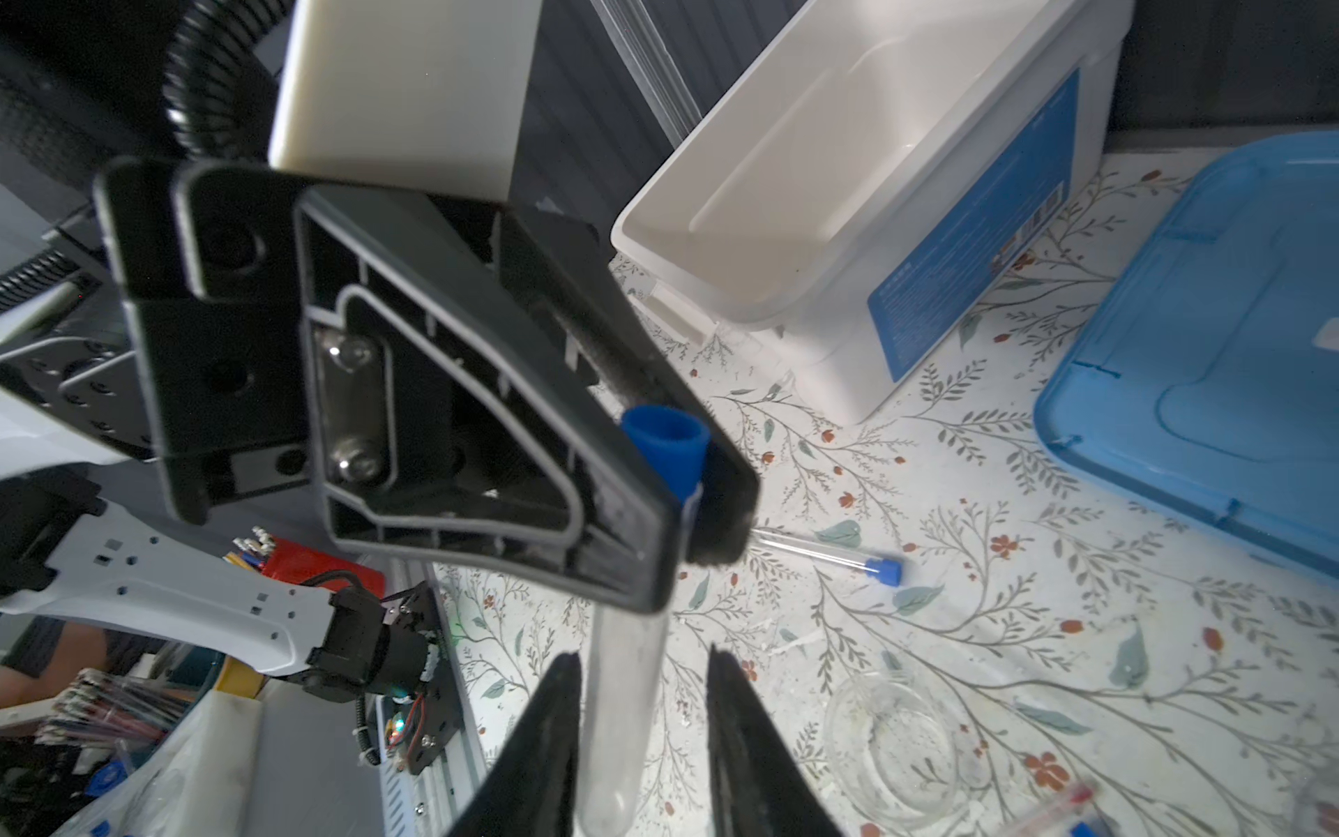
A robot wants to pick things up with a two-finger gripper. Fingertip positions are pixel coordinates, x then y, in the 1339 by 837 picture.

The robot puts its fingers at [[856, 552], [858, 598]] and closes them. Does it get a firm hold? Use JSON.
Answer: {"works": false, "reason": "slips"}

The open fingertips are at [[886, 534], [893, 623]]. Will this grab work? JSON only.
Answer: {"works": true}

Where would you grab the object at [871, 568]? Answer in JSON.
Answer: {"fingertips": [[882, 617], [888, 536]]}

